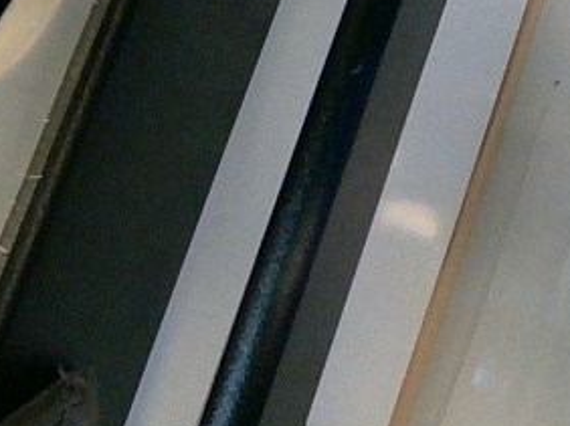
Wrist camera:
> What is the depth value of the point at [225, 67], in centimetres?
11.2
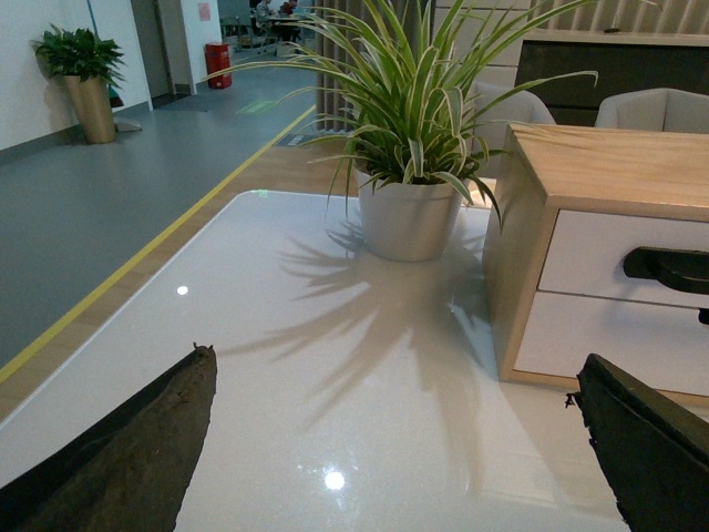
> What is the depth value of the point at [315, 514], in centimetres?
34.3
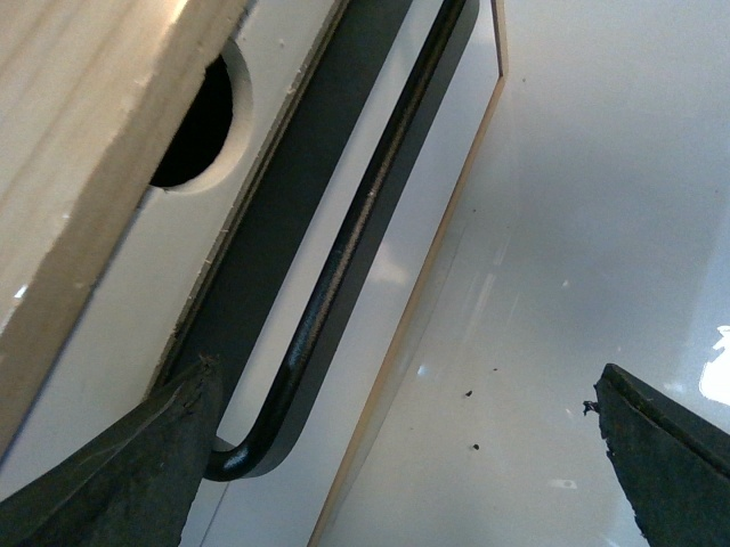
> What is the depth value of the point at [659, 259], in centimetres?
24.4
